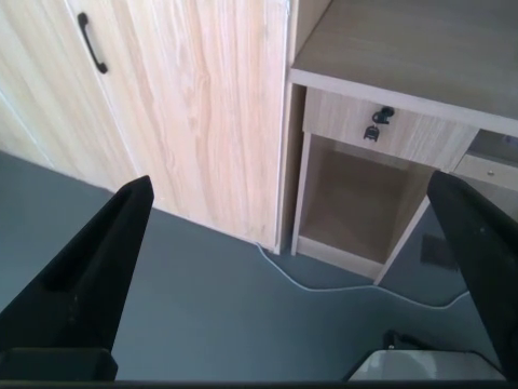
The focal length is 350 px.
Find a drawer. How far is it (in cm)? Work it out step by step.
Position in the image: (424, 139)
Endpoints: (306, 111), (465, 150)
Size in the image = √((465 − 306)² + (150 − 111)²) = 164 px
Actual size ≈ 29.2 cm
Distance from the camera = focal length × actual size / size in the image = 350 × 29.2 / 164 = 62.3 cm
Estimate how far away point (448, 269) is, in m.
1.153
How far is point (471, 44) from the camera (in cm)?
65.4
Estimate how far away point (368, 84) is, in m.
0.580
